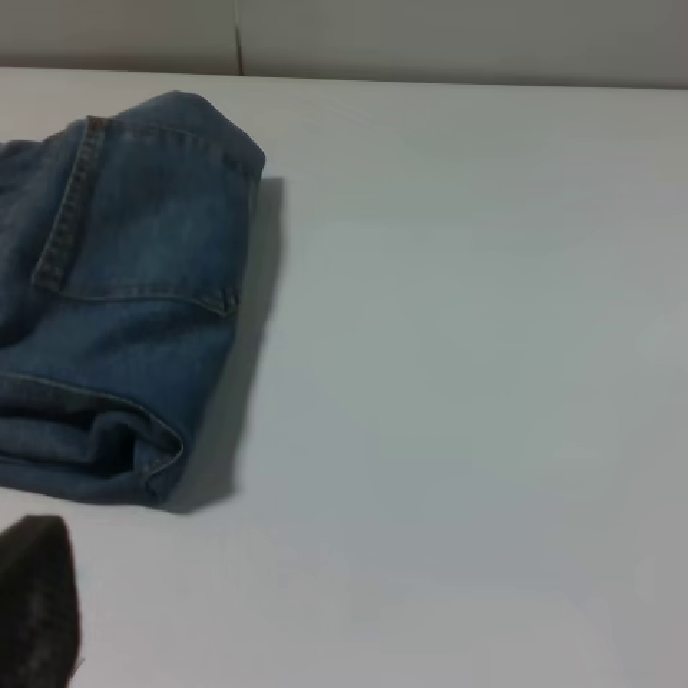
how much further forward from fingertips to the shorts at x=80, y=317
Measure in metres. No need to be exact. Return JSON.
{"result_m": 0.33}
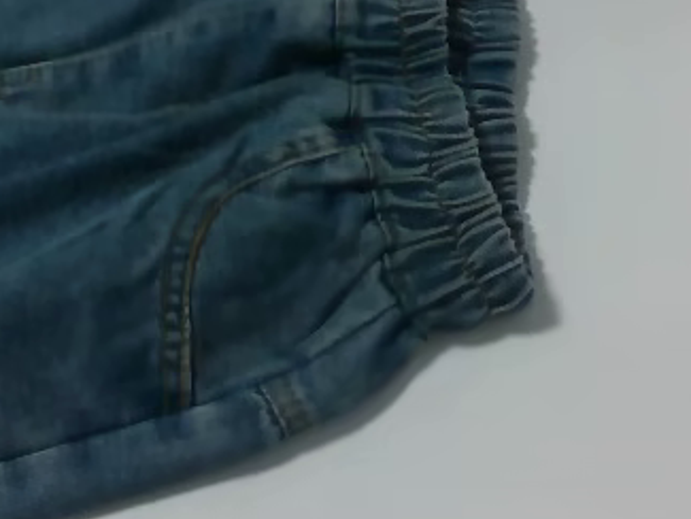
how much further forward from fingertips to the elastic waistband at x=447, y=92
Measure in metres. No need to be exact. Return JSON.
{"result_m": 0.33}
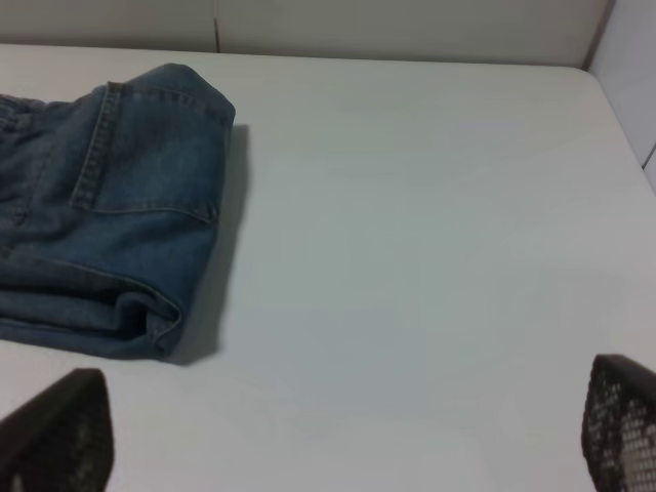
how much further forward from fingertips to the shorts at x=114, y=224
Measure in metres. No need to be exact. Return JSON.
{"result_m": 0.33}
